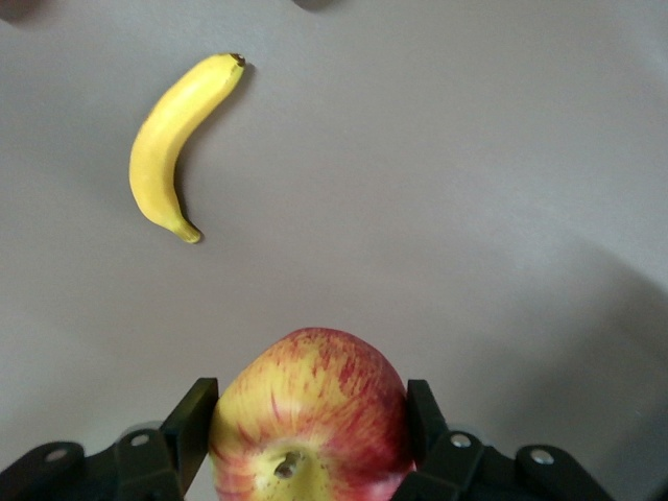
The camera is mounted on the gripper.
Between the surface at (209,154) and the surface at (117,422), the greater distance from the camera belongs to the surface at (117,422).
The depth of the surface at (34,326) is 0.471 m.
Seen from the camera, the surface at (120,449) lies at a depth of 0.106 m.
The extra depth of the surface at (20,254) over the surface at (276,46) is 0.059 m.
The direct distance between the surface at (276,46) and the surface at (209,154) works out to 0.126 m.
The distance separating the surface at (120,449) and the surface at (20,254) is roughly 0.460 m.
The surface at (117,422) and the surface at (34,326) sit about 0.151 m from each other.
